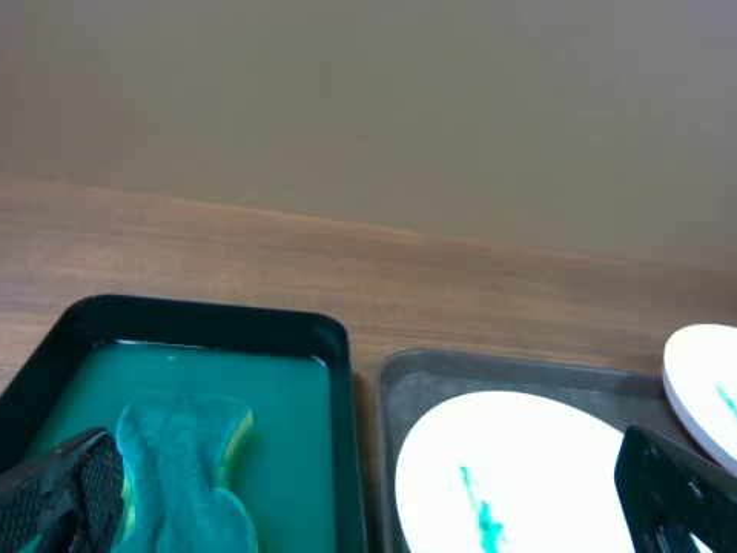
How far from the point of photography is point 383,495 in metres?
0.278

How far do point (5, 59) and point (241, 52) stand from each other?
0.241 metres

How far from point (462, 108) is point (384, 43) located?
0.111 metres

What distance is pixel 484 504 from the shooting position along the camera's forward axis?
28.9 cm

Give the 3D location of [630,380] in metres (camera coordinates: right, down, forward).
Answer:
(0.214, 0.085, 0.404)

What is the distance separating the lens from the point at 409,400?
1.174ft

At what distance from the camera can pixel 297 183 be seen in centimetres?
59.1

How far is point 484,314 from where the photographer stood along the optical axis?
484 millimetres

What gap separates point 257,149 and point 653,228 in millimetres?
511

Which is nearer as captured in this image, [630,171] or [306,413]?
[306,413]

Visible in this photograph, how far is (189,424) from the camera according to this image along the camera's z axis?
0.869ft

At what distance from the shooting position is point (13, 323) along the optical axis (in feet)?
1.179

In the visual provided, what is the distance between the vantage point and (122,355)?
342 mm

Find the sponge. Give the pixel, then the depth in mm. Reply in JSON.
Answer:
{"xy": [185, 460], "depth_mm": 247}

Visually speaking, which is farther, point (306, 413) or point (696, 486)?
point (306, 413)

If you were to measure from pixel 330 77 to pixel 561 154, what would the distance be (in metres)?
0.283

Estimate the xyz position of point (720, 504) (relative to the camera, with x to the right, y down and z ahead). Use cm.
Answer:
(4.8, 3.1, 6.7)
